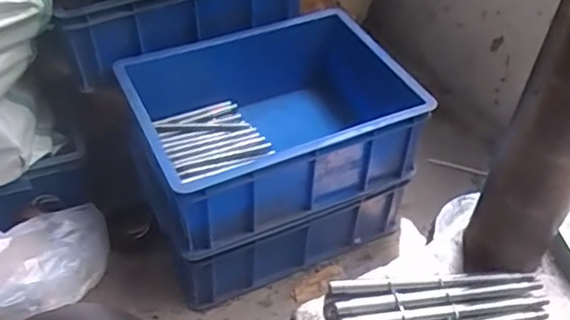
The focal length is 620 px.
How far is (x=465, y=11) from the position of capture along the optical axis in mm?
1254

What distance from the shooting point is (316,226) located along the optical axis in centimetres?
94.7

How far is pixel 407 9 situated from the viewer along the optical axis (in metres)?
1.39

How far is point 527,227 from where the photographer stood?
47.0 cm

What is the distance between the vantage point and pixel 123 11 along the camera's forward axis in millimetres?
898

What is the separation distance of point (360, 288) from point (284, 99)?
0.67 metres

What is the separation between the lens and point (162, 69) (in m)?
0.98

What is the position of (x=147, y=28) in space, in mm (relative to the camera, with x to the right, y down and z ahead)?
(-206, -196, 946)

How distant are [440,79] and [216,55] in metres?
0.58

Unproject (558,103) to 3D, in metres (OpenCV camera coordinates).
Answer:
(0.175, -0.035, 0.398)

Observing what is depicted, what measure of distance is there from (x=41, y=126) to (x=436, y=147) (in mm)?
718

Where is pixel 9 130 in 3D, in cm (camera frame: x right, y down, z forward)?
(-39.5, -4.1, 89.7)

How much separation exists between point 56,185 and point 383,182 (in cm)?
52.2

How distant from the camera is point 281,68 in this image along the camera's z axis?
1.07 metres

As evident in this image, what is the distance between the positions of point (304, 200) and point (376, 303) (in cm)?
43.6

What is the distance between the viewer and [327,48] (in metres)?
1.06

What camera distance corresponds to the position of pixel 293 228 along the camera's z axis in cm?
92.3
